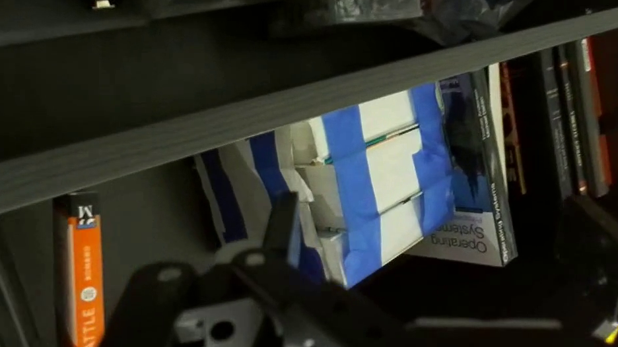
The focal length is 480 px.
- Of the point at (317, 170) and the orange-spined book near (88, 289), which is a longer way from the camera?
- The point at (317, 170).
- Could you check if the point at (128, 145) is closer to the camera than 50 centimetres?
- Yes.
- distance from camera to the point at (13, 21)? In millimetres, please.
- About 572 millimetres.
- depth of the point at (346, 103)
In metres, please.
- About 0.376 metres.
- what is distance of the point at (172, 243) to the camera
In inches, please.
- About 25.7 inches.
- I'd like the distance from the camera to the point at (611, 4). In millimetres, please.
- About 696 millimetres.
